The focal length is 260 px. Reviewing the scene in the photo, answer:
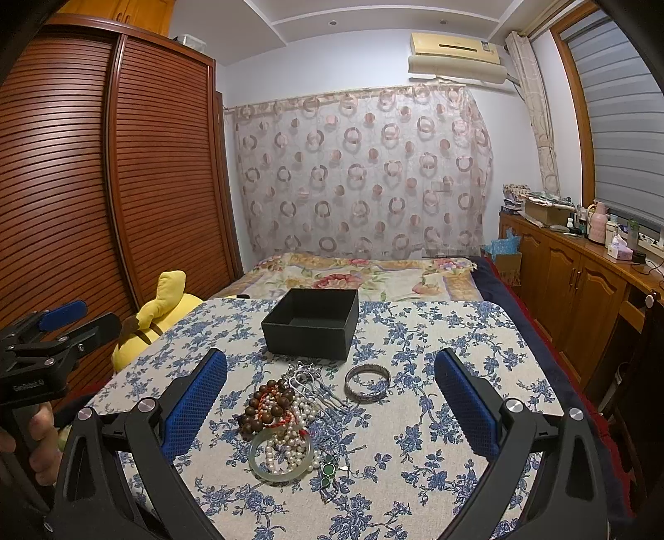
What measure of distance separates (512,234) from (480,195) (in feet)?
1.417

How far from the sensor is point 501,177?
176.6cm

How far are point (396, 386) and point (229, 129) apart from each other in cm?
260.1

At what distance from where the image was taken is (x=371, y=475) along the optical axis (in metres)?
0.190

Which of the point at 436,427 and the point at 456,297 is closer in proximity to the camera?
the point at 436,427

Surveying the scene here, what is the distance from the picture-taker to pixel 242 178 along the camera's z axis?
2220mm

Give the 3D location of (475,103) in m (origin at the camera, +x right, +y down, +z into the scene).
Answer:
(1.255, -1.529, 1.551)

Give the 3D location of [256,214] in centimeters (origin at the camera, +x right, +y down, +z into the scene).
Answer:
(-71.4, -62.8, 233.8)

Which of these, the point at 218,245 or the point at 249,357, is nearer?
the point at 249,357

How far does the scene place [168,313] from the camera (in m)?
0.688

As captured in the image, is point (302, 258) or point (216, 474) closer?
point (216, 474)

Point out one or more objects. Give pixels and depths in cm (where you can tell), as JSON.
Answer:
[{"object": "flowered tablecloth", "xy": [418, 377], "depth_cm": 30.9}, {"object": "silver bangle", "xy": [367, 383]}]

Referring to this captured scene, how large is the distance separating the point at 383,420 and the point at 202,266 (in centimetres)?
124.2

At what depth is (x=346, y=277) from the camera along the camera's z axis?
54.75 inches

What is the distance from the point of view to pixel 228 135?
6.767 ft

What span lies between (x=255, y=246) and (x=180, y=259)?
143.0cm

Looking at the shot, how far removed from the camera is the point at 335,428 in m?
0.251

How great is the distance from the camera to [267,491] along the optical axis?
176 mm
